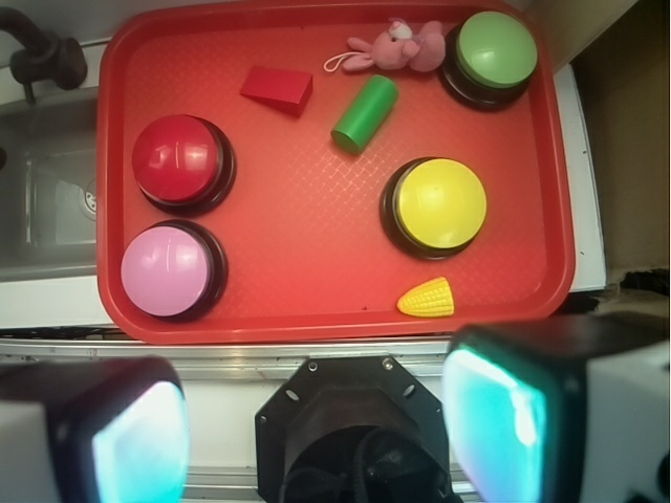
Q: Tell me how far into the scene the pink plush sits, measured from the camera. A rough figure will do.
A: 28 cm
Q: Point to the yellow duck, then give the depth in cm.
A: Not in view
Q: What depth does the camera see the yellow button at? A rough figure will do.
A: 27 cm
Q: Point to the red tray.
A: [315, 241]
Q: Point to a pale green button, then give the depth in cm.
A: [493, 52], 28 cm
